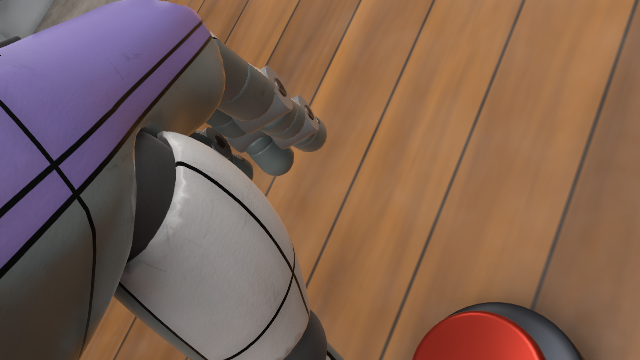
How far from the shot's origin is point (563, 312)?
33.3 cm

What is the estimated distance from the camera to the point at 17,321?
61 mm

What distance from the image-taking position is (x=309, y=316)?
0.383ft

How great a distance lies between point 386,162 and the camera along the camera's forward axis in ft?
1.470

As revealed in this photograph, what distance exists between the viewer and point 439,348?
0.307m

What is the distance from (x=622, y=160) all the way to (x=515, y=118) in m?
0.077

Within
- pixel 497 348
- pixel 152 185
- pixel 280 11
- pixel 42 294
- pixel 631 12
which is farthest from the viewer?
pixel 280 11

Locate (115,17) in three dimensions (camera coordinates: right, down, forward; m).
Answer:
(-0.038, -0.030, 0.109)

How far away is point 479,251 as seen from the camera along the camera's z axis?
37.6cm

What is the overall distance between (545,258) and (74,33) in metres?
0.319

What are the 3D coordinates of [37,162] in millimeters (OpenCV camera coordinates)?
(-33, -2, 67)

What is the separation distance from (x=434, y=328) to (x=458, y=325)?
14 millimetres

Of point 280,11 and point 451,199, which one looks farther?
point 280,11

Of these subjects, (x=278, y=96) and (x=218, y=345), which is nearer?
(x=218, y=345)

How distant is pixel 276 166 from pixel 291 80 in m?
0.343

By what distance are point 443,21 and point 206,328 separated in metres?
0.435

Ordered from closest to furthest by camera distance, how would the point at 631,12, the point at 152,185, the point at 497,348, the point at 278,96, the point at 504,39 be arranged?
1. the point at 152,185
2. the point at 278,96
3. the point at 497,348
4. the point at 631,12
5. the point at 504,39

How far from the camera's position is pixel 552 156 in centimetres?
37.9

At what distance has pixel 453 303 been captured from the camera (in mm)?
369

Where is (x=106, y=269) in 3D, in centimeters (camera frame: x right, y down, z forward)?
(-2.8, 1.2, 7.5)

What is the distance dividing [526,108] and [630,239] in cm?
11.6

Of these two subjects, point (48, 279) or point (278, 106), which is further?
point (278, 106)

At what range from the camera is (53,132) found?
0.071 meters
